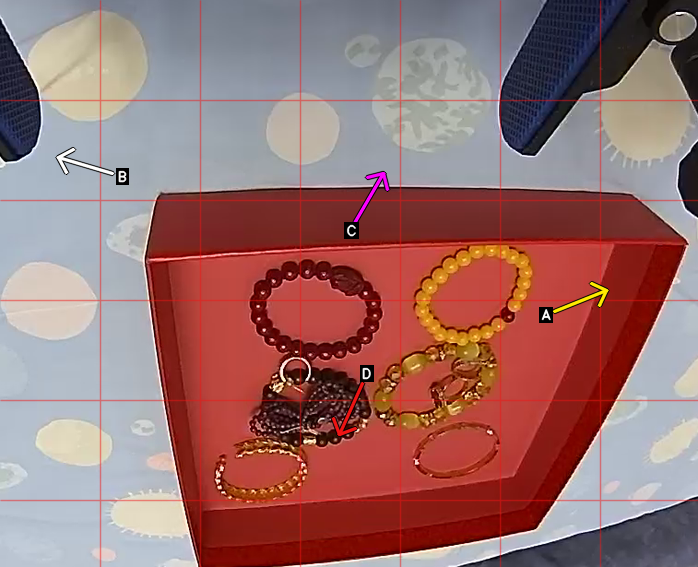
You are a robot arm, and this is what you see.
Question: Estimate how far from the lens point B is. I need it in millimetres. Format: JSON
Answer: {"value_mm": 206}

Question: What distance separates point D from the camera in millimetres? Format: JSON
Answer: {"value_mm": 334}

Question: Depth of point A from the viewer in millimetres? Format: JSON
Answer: {"value_mm": 303}

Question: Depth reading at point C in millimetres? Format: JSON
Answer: {"value_mm": 244}

